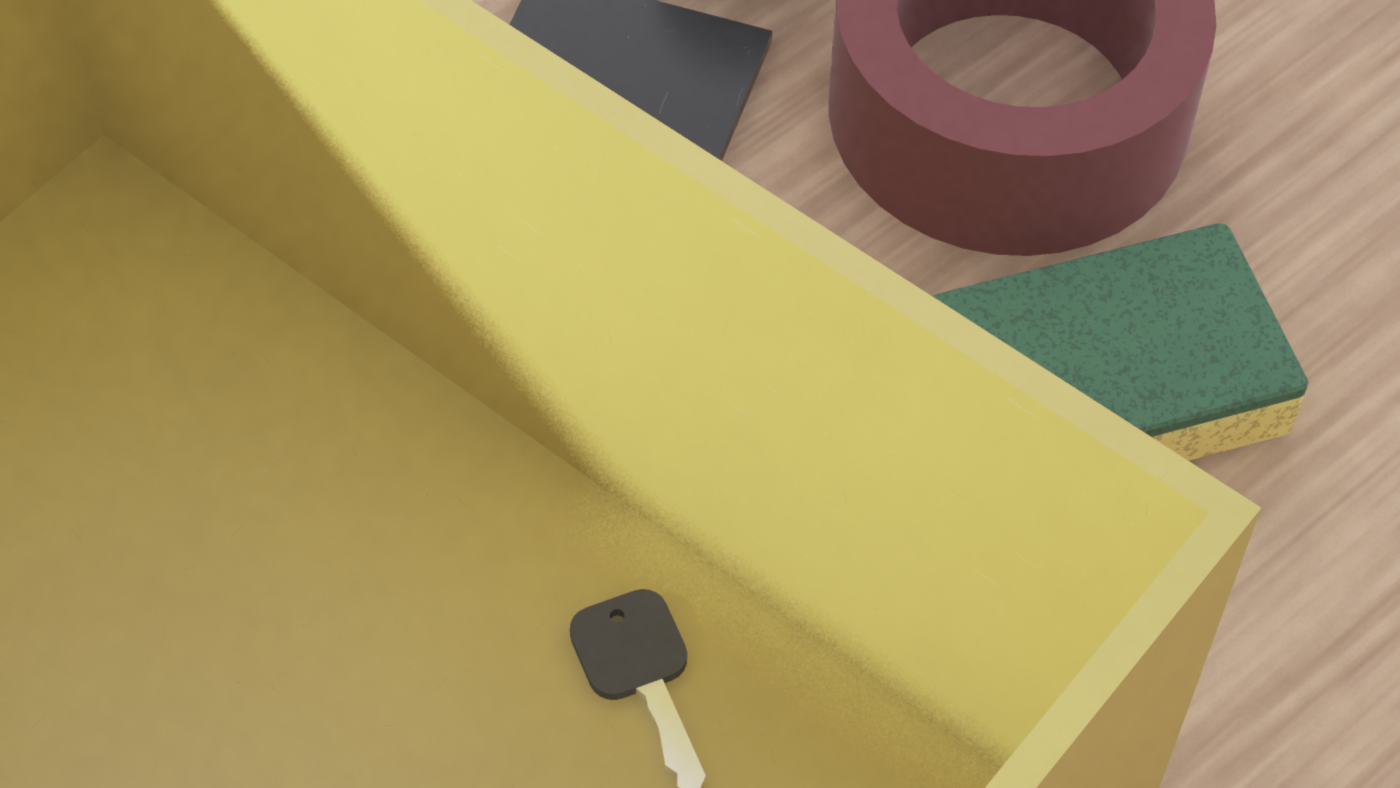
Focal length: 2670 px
pixel 905,65 camera distance: 77.0 cm
depth of the key at 639,667: 71.0 cm
pixel 207,492 distance to camera: 74.3 cm
pixel 511,86 vs the sponge at 1155,338 nearer camera: pixel 511,86
pixel 611,347 depth from viewpoint: 68.0 cm
pixel 289,371 depth value: 76.5 cm
farther of pixel 1223,589 and pixel 368,607: pixel 368,607
